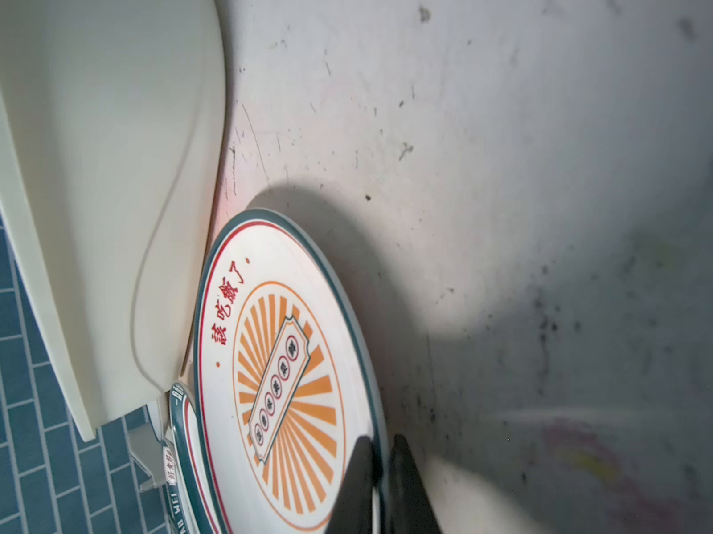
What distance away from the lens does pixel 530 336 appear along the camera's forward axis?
0.069 metres

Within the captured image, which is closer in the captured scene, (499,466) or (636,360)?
(636,360)

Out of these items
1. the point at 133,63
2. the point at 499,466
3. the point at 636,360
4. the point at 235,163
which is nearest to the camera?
the point at 636,360

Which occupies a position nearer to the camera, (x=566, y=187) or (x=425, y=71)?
(x=566, y=187)

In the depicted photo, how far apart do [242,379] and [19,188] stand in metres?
0.125

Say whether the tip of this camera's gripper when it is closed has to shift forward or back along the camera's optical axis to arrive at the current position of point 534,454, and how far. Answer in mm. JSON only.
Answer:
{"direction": "back", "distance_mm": 21}

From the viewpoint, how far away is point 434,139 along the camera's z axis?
0.082 meters

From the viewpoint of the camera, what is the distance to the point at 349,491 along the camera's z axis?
0.227 feet

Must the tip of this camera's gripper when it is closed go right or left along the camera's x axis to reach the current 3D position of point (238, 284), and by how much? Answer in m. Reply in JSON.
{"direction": "left", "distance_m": 0.068}

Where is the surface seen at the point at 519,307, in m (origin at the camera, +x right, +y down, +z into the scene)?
(0.040, 0.009, 0.070)

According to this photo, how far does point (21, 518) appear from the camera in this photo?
0.601 m

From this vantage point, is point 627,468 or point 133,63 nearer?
point 627,468

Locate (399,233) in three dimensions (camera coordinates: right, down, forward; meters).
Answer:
(0.014, -0.009, 0.094)

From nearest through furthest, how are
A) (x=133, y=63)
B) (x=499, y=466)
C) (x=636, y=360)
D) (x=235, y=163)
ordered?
(x=636, y=360) < (x=499, y=466) < (x=133, y=63) < (x=235, y=163)

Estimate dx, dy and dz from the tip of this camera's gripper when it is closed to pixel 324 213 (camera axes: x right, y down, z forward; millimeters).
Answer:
(-18, -74, 32)

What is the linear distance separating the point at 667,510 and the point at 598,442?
0.047 ft

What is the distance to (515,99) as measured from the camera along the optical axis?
2.59 inches

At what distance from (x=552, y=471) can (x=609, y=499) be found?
1.1 centimetres

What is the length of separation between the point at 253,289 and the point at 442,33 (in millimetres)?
128

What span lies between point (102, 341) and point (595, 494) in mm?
277

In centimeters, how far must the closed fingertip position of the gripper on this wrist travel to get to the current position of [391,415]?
1.8

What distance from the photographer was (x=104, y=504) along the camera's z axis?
0.668 m

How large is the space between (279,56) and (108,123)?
7.6cm

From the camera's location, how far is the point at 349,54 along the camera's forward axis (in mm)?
103

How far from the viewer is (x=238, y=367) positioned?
0.186 metres

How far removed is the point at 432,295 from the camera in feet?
0.289

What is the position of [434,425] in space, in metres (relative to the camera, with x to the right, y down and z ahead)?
(0.025, 0.048, 0.093)
